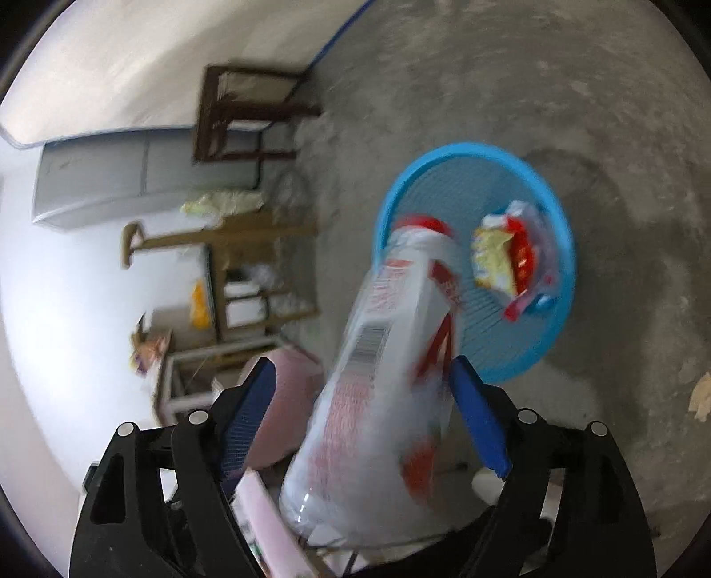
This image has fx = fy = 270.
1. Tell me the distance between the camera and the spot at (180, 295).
It's about 1.8 m away.
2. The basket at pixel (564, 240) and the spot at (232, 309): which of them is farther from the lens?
The more distant is the spot at (232, 309).
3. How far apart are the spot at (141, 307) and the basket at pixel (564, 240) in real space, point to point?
About 2.3 m.
